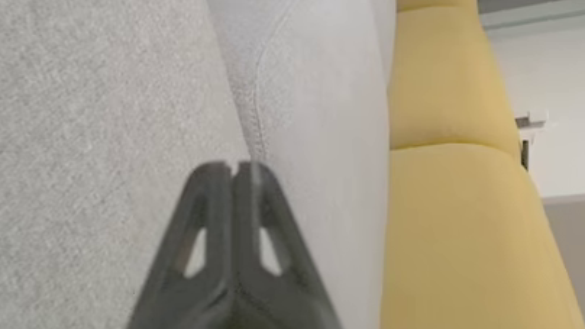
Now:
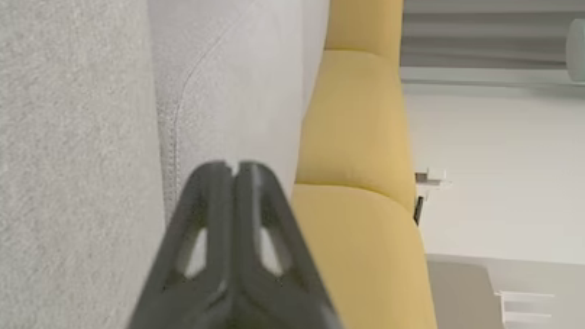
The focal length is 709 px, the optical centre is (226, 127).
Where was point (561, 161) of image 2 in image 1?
out of view
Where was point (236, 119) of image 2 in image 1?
[315, 90]
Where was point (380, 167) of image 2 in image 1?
[476, 118]
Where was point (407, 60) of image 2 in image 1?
[486, 5]
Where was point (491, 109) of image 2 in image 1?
out of view
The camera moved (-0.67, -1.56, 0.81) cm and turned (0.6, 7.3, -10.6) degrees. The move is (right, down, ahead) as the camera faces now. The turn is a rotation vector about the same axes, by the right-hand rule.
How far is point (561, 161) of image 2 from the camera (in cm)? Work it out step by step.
Match in image 1: out of view, so can't triangulate
Estimated depth ~ 260.5 cm
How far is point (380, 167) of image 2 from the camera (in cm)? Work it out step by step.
Match in image 1: (476, 118)
Lens distortion: small
Without the rotation = (476, 118) rotated by (-0.6, -7.3, 10.6) degrees = (376, 162)
Disparity in y = 162 - 167 = -5 px, too small to triangulate
Estimated depth ~ 185.7 cm
